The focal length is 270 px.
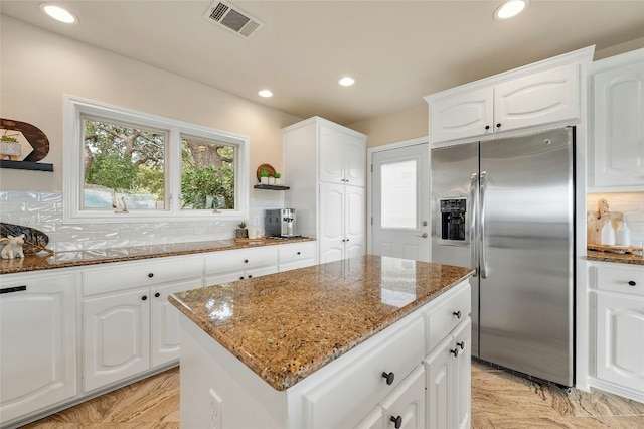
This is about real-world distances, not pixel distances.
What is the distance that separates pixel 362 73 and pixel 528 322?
8.09 feet

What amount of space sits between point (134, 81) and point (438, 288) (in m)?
2.83

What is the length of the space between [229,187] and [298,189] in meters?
0.79

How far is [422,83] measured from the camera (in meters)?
2.72

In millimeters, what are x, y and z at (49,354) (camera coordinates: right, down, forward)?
(-1583, 816, 1588)

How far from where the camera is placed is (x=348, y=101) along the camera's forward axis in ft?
10.5

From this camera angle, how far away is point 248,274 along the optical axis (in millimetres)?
2457

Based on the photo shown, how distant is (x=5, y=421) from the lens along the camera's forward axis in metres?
1.48

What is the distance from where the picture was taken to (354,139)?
139 inches

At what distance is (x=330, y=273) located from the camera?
4.46 feet

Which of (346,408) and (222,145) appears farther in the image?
(222,145)

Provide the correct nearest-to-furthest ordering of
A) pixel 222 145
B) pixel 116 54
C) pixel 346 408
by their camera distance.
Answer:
1. pixel 346 408
2. pixel 116 54
3. pixel 222 145

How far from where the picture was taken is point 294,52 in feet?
7.30

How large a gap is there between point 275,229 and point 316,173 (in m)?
0.80

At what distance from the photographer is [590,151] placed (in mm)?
2020

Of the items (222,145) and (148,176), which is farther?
(222,145)

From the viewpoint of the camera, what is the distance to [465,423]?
1358 mm

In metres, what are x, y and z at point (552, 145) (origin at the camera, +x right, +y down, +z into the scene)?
(1.62, -0.48, 1.91)

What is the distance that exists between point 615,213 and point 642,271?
2.22ft

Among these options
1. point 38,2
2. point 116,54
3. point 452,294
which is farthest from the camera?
point 116,54

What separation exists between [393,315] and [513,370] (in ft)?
6.64

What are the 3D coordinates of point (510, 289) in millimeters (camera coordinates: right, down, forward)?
(1435, 570, 2076)

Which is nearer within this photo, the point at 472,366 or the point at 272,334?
the point at 272,334
